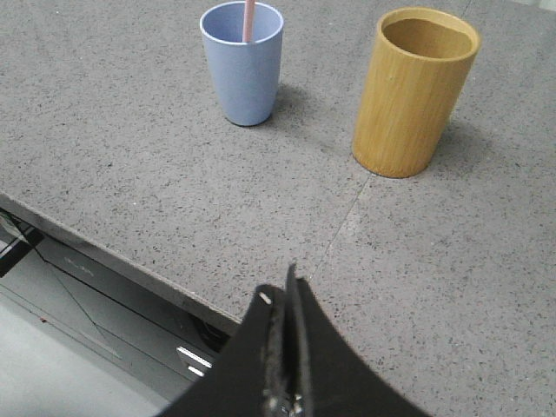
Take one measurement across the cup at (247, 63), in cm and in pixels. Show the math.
True span: about 6.9 cm
Edge pixels: (208, 63), (280, 63)
Span in the image = 280 - 208 = 72 px
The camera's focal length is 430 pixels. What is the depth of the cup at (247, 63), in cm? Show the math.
Depth = focal length * true span / span in the image = 430 * 6.9 / 72 = 41.2 cm
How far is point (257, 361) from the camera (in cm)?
7.7
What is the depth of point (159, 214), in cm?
38.9
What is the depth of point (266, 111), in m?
0.458
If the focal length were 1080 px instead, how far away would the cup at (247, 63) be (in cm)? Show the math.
Depth = focal length * true span / span in the image = 1080 * 6.9 / 72 = 103.5 cm
